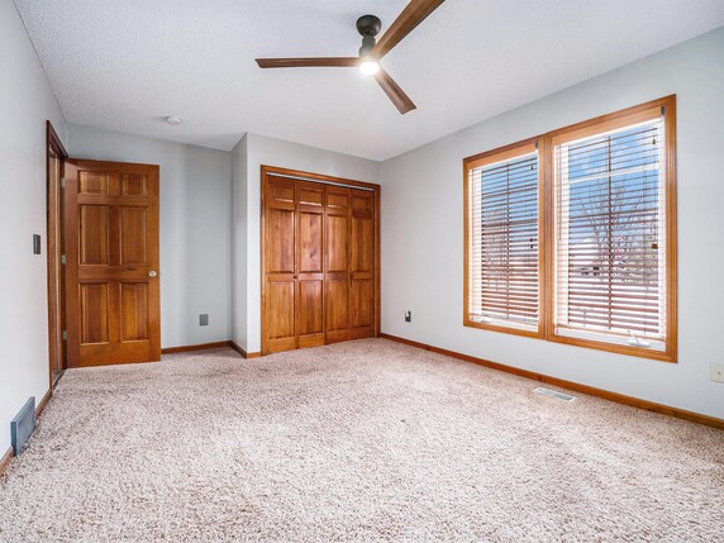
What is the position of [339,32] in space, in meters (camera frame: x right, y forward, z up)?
(-0.14, 2.33, 1.54)

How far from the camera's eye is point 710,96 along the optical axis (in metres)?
2.33

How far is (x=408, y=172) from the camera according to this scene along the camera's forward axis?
4.76m

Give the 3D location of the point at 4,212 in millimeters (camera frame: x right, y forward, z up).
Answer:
(-1861, 1888, 309)

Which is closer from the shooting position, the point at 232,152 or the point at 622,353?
the point at 622,353

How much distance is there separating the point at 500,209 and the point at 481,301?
978 millimetres

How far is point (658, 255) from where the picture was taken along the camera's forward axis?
8.47 ft

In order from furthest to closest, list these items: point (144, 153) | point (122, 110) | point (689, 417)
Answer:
1. point (144, 153)
2. point (122, 110)
3. point (689, 417)

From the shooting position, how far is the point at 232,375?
3.43 m

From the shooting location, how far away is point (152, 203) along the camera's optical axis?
12.8 ft

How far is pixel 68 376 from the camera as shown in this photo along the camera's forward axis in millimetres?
3347

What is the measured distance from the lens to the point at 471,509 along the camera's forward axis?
1517 millimetres

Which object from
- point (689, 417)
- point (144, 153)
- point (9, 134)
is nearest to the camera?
point (9, 134)

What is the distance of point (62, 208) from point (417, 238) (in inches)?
151

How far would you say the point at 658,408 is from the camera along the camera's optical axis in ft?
8.26

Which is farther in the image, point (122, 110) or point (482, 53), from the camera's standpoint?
point (122, 110)

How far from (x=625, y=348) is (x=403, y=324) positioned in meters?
2.58

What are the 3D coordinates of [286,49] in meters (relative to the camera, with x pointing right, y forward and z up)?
(-0.53, 2.53, 1.55)

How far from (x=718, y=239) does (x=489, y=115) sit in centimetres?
215

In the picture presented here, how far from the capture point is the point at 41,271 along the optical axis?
8.50 feet

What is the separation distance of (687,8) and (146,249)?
477cm

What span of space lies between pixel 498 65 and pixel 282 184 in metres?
2.64

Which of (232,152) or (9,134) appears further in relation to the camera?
(232,152)
